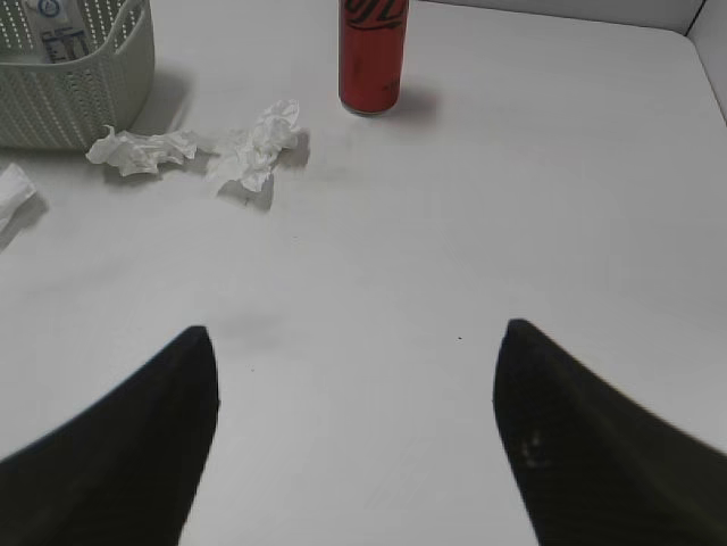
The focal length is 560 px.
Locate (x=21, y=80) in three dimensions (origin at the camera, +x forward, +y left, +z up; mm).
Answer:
(385, 236, 118)

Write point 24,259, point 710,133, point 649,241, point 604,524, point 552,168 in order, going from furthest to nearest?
point 710,133 → point 552,168 → point 649,241 → point 24,259 → point 604,524

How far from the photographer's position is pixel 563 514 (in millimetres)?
90

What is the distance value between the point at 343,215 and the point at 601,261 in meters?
0.20

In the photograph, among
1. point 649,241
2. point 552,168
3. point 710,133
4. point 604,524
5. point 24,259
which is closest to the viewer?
point 604,524

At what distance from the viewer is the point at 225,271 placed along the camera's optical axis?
396 millimetres

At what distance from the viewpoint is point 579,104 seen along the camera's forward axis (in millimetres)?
542

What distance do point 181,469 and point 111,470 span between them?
1.13 inches

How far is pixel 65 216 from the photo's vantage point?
0.42 meters

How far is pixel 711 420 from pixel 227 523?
291mm

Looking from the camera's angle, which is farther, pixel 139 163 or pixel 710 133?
pixel 710 133

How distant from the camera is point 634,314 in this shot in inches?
15.37

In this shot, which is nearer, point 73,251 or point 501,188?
point 73,251

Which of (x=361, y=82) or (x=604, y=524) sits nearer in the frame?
(x=604, y=524)

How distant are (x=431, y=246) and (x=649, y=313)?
15.8 cm

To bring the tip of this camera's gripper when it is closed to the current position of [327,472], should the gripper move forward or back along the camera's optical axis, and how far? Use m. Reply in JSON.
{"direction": "forward", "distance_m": 0.191}

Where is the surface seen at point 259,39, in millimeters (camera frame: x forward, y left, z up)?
(584, 111, 222)

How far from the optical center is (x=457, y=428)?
1.089 ft

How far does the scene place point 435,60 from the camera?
57.6 cm

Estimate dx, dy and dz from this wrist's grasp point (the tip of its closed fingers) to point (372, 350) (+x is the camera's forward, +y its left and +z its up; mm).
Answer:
(240, -5, -38)

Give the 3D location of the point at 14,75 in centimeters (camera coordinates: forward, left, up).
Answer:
(38.0, 23.8, 12.0)

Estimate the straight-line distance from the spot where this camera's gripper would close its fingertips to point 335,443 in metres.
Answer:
0.22

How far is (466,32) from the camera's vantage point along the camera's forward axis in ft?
2.01

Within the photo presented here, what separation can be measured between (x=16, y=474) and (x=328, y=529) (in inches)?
10.02

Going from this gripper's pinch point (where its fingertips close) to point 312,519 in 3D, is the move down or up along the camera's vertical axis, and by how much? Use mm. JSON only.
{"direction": "down", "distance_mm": 115}

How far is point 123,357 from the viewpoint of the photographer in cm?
35.0

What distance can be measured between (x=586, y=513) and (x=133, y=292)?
35.4 cm
